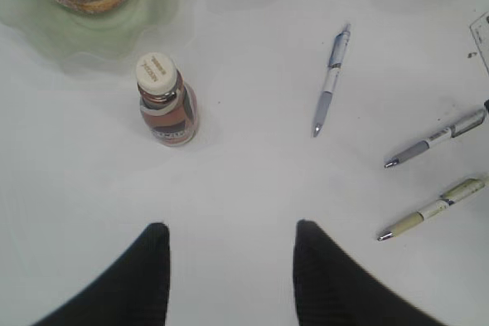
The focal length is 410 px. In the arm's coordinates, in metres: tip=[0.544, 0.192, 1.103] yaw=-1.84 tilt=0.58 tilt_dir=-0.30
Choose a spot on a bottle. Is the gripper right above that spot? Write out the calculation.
Bottle: pixel (168, 104)
Going straight down, the gripper lands at: (220, 238)
Error right in the image ≈ -0.047 m
Error up in the image ≈ 0.115 m
Image right, in the arm's axes = (cos(yaw), sin(yaw)) = (cos(-1.84), sin(-1.84)) = (-0.266, -0.964)
Image up, in the arm's axes = (-sin(yaw), cos(yaw)) = (0.964, -0.266)
Move = error right × image right + error up × image up = -0.047 × (-0.266, -0.964) + 0.115 × (0.964, -0.266) = (0.123, 0.015) m
Target = tip + move = (0.544, 0.192) + (0.123, 0.015) = (0.667, 0.207) m
Distance to move = √(0.123² + 0.015²) = 0.124 m
Lined up (within 0.02 m)? 0.124 ≥ 0.02, so no
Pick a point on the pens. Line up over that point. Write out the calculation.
Pens: pixel (330, 78)
Going straight down, the gripper lands at: (220, 238)
Error right in the image ≈ 0.129 m
Error up in the image ≈ 0.187 m
Image right, in the arm's axes = (cos(yaw), sin(yaw)) = (cos(-1.84), sin(-1.84)) = (-0.266, -0.964)
Image up, in the arm's axes = (-sin(yaw), cos(yaw)) = (0.964, -0.266)
Move = error right × image right + error up × image up = 0.129 × (-0.266, -0.964) + 0.187 × (0.964, -0.266) = (0.146, -0.174) m
Target = tip + move = (0.544, 0.192) + (0.146, -0.174) = (0.690, 0.018) m
Distance to move = √(0.146² + (-0.174)²) = 0.227 m
Lined up before the move (within 0.02 m)? 0.227 ≥ 0.02, so no
